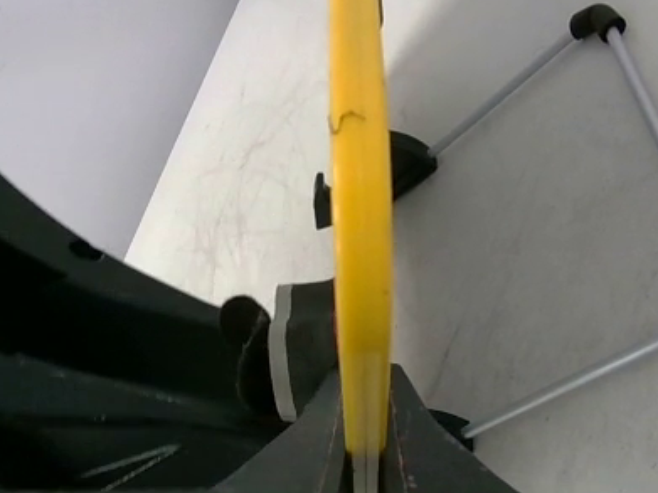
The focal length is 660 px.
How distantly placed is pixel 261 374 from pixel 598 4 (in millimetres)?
213

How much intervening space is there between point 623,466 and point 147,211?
68.6 cm

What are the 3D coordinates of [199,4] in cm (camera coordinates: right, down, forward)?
(-15.8, -29.6, 84.6)

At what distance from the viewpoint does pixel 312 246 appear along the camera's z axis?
0.407 metres

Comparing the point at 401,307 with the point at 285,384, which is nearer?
the point at 285,384

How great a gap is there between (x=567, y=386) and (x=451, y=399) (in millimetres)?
55

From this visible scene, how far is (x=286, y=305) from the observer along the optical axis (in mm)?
169

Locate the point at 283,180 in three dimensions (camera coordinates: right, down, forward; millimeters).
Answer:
(-32, -47, 485)

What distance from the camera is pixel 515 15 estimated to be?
0.327 meters

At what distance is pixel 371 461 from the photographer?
9.5cm

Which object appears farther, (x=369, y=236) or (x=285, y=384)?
(x=285, y=384)

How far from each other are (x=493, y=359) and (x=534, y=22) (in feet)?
0.546

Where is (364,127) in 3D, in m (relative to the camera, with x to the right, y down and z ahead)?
(0.004, -0.013, 0.074)

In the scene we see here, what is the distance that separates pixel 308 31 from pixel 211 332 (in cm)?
44.1

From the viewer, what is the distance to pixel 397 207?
34.4 cm

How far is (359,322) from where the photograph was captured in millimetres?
76

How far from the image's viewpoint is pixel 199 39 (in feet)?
2.786

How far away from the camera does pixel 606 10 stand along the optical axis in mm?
266

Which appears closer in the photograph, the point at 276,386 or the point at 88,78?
the point at 276,386

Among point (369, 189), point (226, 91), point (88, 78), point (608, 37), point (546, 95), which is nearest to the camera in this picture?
point (369, 189)

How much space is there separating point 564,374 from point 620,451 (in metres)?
0.034

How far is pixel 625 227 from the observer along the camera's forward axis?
22.1 cm

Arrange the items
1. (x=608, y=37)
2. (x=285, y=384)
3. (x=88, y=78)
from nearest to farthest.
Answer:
(x=285, y=384) → (x=608, y=37) → (x=88, y=78)
